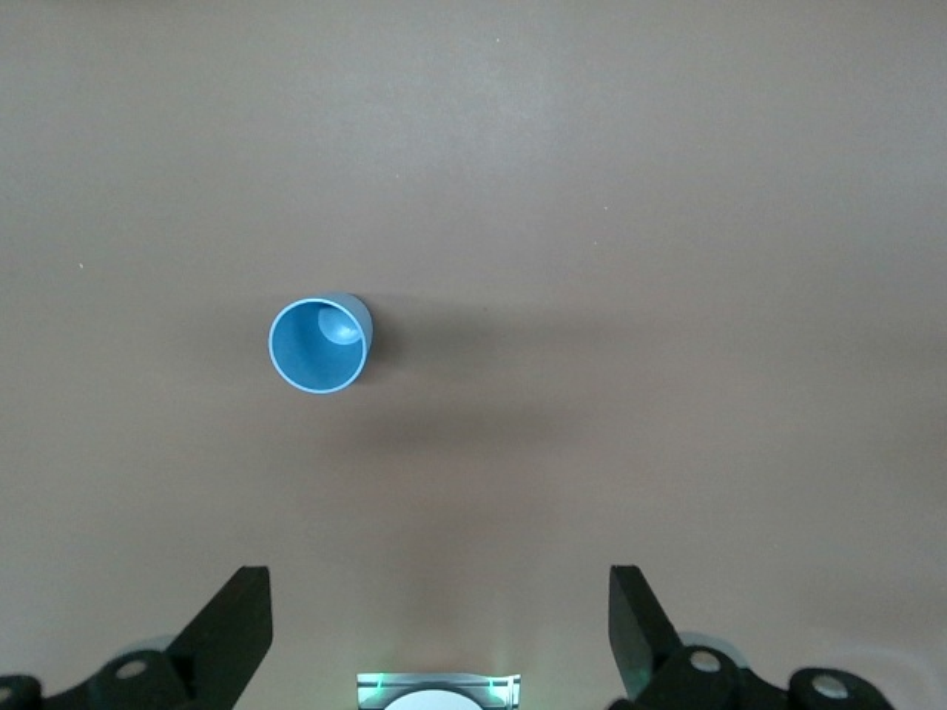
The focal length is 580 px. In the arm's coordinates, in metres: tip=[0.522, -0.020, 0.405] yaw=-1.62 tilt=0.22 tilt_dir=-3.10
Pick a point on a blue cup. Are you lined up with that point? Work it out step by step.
Blue cup: pixel (320, 336)
Spot straight below the gripper: (457, 299)
Error right in the image ≈ -0.131 m
Error up in the image ≈ -0.029 m
Image right, in the arm's axes = (cos(yaw), sin(yaw)) = (cos(-1.62), sin(-1.62)) = (-0.049, -0.999)
Image up, in the arm's axes = (-sin(yaw), cos(yaw)) = (0.999, -0.049)
Move = error right · image right + error up · image up = -0.131 · (-0.049, -0.999) + (-0.029) · (0.999, -0.049) = (-0.023, 0.132) m
New position = tip + move = (0.522, -0.020) + (-0.023, 0.132) = (0.499, 0.112) m
Distance to move = √((-0.023)² + 0.132²) = 0.134 m
Lined up (within 0.02 m)? 0.134 ≥ 0.02, so no
